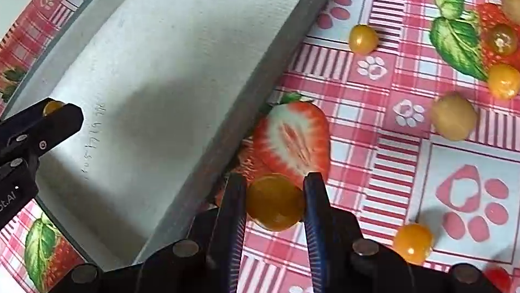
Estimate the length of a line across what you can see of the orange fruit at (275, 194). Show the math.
Real size ≈ 2.1 cm
Edge pixels: (275, 173), (275, 231)
Apparent size = 231 - 173 = 58 px
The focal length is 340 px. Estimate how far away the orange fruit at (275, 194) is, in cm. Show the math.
Depth = focal length × real size / apparent size = 340 × 2.1 / 58 = 12.3 cm
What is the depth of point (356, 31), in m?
0.214
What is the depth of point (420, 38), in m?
0.220
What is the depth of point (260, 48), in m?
0.241
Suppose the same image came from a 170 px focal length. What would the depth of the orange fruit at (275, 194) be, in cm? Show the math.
Depth = focal length × real size / apparent size = 170 × 2.1 / 58 = 6.2 cm
